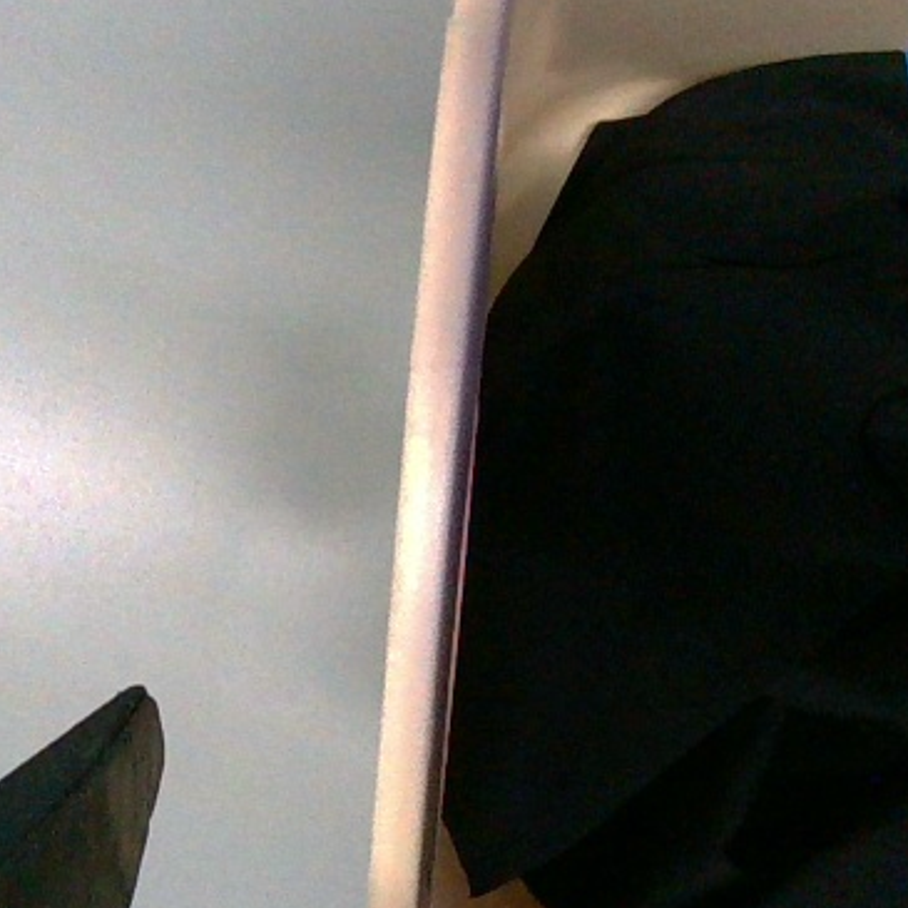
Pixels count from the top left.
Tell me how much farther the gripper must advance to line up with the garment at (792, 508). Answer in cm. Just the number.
12

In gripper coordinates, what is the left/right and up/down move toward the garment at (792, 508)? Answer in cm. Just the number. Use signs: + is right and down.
(6, 4)

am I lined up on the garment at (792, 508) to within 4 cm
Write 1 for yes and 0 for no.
0

